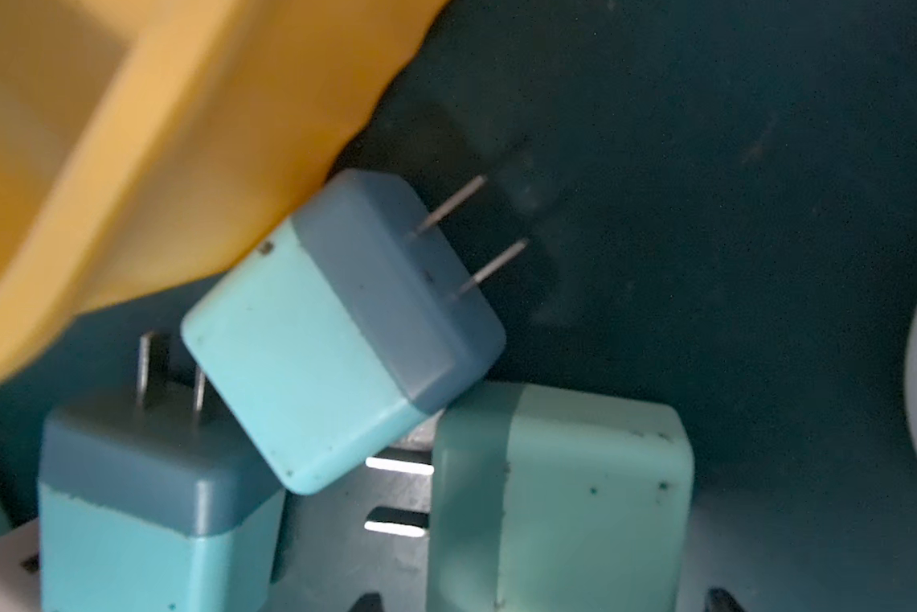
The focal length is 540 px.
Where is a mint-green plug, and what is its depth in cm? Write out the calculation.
Pixel: (558, 523)
Edges: (430, 502), (685, 537)
Apparent size = sqrt((685 - 430)^2 + (537 - 502)^2) = 257 px
True size ≈ 4.5 cm
Depth = focal length * true size / apparent size = 540 * 4.5 / 257 = 9.5 cm
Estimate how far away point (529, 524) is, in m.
0.095
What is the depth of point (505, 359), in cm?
11.7
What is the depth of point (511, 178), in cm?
11.0
